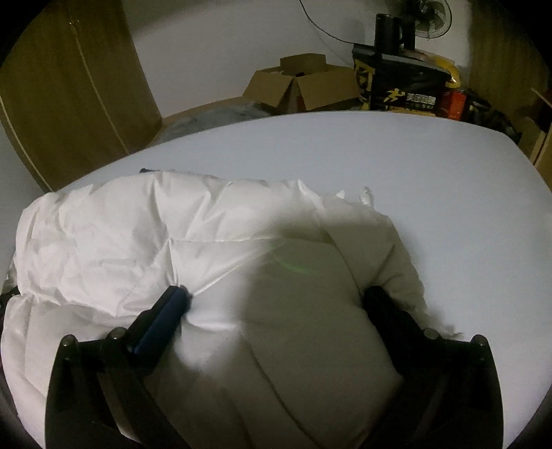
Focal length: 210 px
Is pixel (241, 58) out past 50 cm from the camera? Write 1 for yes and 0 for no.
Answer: 1
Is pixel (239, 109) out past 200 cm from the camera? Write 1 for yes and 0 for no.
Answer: 0
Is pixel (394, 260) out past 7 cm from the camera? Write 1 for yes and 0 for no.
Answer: 1
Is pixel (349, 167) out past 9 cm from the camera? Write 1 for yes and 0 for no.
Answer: 1
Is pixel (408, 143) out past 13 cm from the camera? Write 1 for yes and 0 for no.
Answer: 1
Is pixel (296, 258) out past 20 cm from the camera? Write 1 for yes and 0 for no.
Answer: 0
